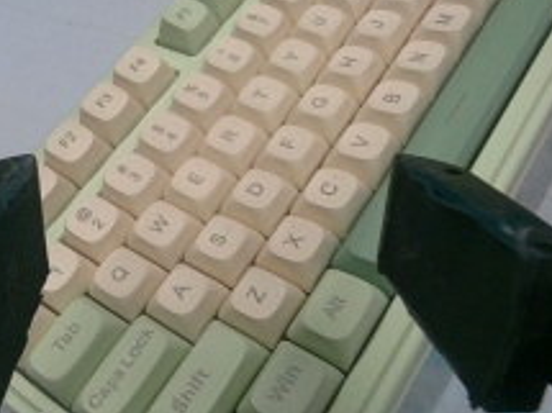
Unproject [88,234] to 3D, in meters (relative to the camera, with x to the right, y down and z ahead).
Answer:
(-0.056, 0.008, 0.160)

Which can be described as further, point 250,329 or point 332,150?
point 332,150

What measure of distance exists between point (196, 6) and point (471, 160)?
111 mm

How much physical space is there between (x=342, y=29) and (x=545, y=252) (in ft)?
0.454

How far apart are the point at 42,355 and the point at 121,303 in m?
0.026

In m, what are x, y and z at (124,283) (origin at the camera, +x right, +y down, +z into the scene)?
(-0.043, 0.022, 0.153)

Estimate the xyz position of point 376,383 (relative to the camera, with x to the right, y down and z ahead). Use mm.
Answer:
(24, 43, 139)

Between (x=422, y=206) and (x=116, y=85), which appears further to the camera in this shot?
(x=116, y=85)

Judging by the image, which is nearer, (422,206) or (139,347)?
(422,206)

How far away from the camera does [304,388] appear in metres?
0.133

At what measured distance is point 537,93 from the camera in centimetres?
18.3

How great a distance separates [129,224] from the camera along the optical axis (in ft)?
0.548

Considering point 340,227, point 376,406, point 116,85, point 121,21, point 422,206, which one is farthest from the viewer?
point 121,21

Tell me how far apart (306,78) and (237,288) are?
3.14 inches

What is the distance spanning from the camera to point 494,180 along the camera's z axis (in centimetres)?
16.9

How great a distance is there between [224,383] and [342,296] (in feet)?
0.121

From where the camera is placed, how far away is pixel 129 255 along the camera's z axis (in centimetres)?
15.7

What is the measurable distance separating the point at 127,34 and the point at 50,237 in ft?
0.456

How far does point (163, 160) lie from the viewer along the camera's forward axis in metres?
0.176

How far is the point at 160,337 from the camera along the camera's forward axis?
14.2cm

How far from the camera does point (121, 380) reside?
0.450ft

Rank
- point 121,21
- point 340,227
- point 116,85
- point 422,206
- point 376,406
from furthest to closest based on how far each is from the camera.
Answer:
1. point 121,21
2. point 116,85
3. point 340,227
4. point 376,406
5. point 422,206

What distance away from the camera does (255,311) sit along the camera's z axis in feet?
0.472
